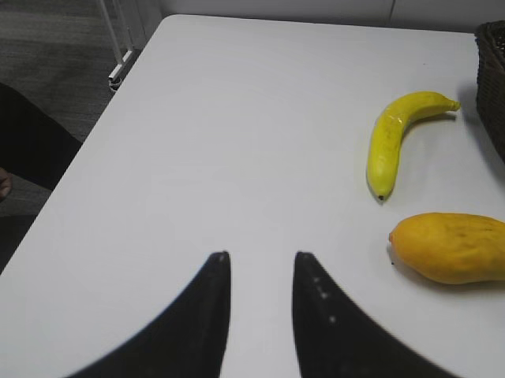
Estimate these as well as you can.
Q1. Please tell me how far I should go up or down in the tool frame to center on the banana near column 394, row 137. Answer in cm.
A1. Down by 3.0 centimetres

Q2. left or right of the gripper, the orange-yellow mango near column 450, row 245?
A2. Right

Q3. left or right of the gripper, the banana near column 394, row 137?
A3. Right

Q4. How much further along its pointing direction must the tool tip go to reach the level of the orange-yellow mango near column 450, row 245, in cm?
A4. 15.8 centimetres

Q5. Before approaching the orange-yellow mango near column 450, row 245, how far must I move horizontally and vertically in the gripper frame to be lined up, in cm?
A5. Right by 14.5 centimetres and down by 7.9 centimetres

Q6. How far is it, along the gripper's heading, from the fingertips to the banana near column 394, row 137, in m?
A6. 0.288 metres

